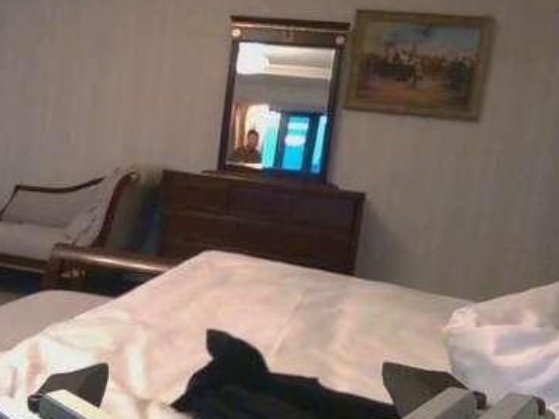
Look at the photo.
Prompt: Would the T-shirt at column 235, row 390 be farther from the viewpoint than pixel column 299, row 274?
Response: no

Prompt: Next: pixel column 212, row 332 or pixel column 377, row 48, which is closer to the camera?
Response: pixel column 212, row 332

Prompt: In terms of distance to the camera, which is greater: pixel column 190, row 25 or pixel column 101, row 251?
Response: pixel column 190, row 25

